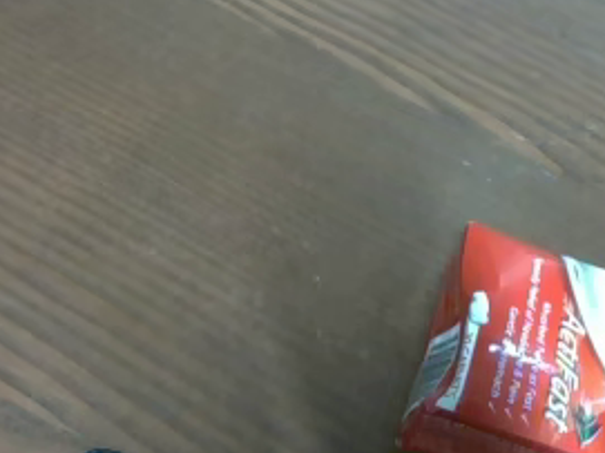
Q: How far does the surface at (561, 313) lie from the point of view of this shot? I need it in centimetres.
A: Estimated at 21.1 centimetres.
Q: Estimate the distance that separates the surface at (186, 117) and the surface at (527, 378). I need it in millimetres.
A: Approximately 166 millimetres.
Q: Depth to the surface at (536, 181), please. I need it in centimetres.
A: It's roughly 29.2 centimetres from the lens.
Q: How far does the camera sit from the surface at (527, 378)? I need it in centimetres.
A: It's roughly 19.7 centimetres from the lens.
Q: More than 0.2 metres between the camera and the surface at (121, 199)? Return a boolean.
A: True
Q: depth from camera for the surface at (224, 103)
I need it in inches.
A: Maybe 11.8 inches.
